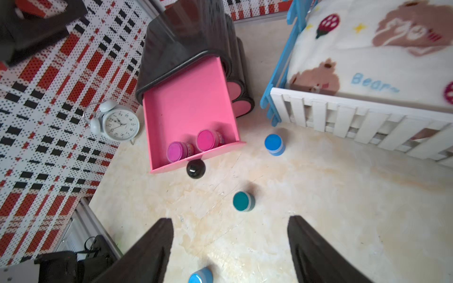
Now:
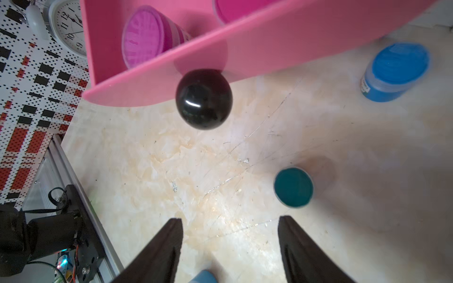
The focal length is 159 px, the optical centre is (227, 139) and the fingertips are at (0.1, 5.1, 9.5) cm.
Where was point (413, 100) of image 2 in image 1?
[288, 154]
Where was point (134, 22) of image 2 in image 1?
[171, 146]
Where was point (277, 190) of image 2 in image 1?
[235, 204]
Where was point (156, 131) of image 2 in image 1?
[167, 184]
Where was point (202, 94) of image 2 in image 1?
[194, 170]
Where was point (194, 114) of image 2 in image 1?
[192, 174]
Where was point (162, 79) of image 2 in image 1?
[181, 165]
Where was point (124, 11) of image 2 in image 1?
[163, 137]
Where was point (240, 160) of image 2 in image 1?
[219, 193]
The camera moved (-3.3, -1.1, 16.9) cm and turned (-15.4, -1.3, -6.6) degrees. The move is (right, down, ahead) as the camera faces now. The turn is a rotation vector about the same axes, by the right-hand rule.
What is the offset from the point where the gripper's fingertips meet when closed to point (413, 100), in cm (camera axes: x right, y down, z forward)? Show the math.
In image 1: (288, 154)
Lens distortion: small
Corrected for the turn = (288, 154) rotated by (15.4, 1.3, 6.6) degrees = (293, 118)
Shift in x = 293 − 413 = -120 px
Pixels from centre = 293 − 227 = 66 px
Depth = (focal length × move right − pixels from centre × move ahead) ÷ shift = (159 × (-3.3) − 66 × 16.9) ÷ (-120) = (-524.7 − 1115.4) ÷ (-120) = -1640.1 ÷ (-120) = 13.7 cm
Right of the camera ≈ 16.1 cm
Down from the camera ≈ -3.1 cm
From the fingertips = (right, down, depth) − fingertips = (16.1, -3.1, 13.7) − (0.1, 5.1, 9.5) = (16.0, -8.2, 4.2) cm
Between the fingers? no
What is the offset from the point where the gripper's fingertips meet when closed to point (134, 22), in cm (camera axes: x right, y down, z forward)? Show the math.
In image 1: (171, 146)
Lens distortion: small, but non-square pixels can throw off triangulation
Estimated depth ≈ 8.3 cm
Right of the camera ≈ -4.9 cm
Down from the camera ≈ -5.7 cm
From the fingertips = (right, down, depth) − fingertips = (-4.9, -5.7, 8.3) − (0.1, 5.1, 9.5) = (-5.0, -10.8, -1.2) cm
Between the fingers? no
